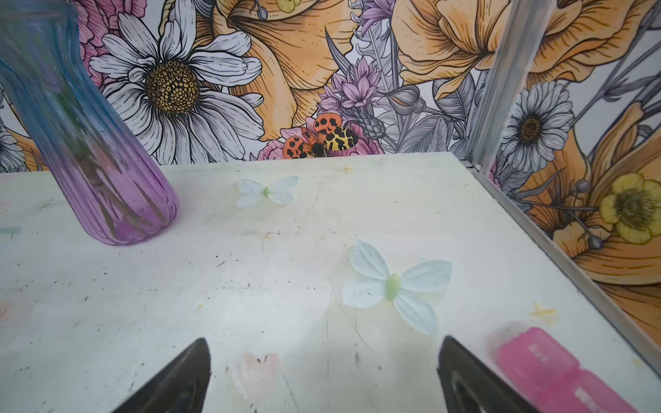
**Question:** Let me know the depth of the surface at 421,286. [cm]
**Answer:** 22.5 cm

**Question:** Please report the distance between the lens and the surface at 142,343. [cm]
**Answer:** 20.0 cm

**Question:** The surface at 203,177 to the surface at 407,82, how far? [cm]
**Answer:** 39.9 cm

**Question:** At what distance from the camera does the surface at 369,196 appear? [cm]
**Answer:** 34.7 cm

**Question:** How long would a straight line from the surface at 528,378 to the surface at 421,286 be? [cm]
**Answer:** 9.1 cm

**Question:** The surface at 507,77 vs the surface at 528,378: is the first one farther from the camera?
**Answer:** Yes

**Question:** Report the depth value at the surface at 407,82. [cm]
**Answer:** 40.1 cm

